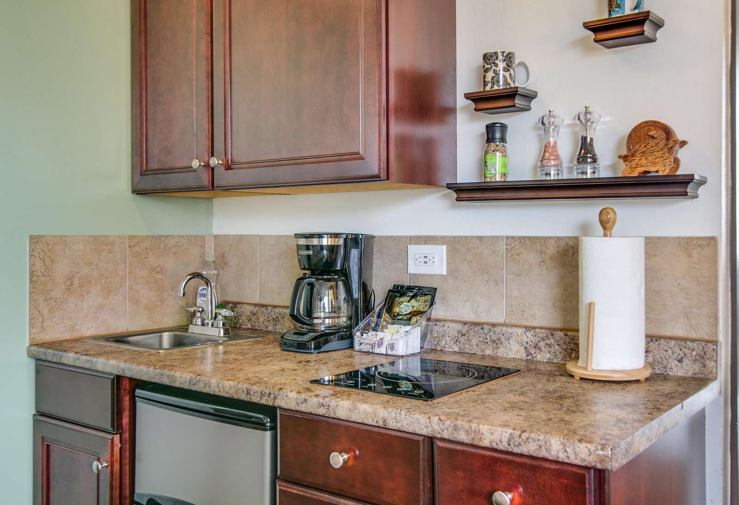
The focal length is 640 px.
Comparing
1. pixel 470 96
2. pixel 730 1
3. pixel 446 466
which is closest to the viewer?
pixel 446 466

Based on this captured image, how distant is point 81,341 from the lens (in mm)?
2096

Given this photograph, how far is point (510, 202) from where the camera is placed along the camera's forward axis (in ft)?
5.95

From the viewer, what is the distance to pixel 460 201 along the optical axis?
189 cm

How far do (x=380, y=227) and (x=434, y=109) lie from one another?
45 centimetres

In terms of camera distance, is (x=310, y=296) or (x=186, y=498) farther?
(x=310, y=296)

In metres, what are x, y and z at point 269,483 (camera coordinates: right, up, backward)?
(-0.22, -0.52, -1.43)

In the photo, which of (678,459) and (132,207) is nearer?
(678,459)

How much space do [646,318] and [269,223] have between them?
4.46 feet

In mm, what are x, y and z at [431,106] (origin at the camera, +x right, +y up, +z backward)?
(175, 413, -1810)

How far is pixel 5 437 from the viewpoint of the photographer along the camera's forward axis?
195cm

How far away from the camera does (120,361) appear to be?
1.78 meters

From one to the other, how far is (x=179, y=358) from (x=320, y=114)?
793 mm

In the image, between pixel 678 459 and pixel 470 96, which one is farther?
pixel 470 96

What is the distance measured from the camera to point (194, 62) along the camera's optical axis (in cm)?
206

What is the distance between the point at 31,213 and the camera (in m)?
2.00

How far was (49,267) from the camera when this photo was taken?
80.5 inches

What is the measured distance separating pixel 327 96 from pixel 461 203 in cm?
51

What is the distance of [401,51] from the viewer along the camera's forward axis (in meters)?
1.69

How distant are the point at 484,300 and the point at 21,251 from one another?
1.42 meters

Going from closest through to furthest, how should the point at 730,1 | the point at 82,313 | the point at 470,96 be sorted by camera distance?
1. the point at 730,1
2. the point at 470,96
3. the point at 82,313

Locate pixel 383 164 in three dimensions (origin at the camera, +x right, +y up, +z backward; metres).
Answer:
(0.04, 0.23, -1.65)

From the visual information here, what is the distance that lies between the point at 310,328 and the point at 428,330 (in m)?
0.36
